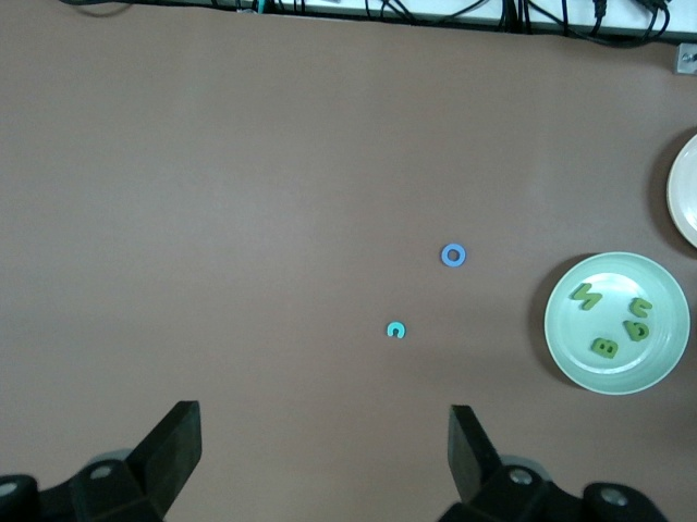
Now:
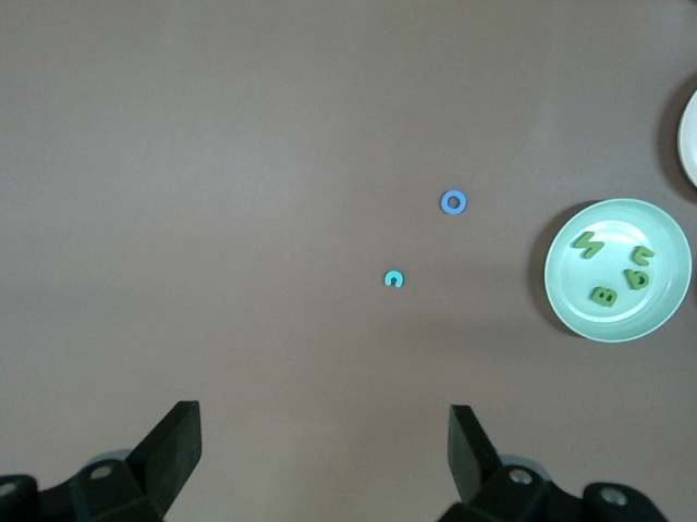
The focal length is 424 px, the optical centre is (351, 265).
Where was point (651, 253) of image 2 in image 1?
[649, 305]
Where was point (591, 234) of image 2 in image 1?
[589, 286]
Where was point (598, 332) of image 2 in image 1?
[600, 383]
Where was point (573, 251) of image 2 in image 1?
[572, 303]
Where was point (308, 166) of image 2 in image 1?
[313, 220]
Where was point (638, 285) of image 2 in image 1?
[638, 336]
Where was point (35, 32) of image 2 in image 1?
[63, 96]
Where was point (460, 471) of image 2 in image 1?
on the gripper
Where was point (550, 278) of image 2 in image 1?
[550, 329]
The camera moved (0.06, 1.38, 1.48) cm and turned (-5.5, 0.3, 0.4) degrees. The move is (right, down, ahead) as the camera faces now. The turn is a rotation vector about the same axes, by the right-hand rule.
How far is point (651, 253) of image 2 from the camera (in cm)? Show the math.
Match in image 1: (649, 305)
Lens distortion: small
With the camera's turn undone = (649, 305) rotated by (5.5, -0.3, -0.4) degrees = (645, 262)
Parallax in y = 262 − 253 = 9 px, too small to triangulate
Estimated depth ≈ 58.2 cm
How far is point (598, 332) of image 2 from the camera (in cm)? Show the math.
Match in image 1: (600, 383)
Lens distortion: small
With the camera's turn undone = (600, 383) rotated by (5.5, -0.3, -0.4) degrees = (592, 338)
Parallax in x = 592 − 598 = -6 px, too small to triangulate
Estimated depth ≈ 58.7 cm
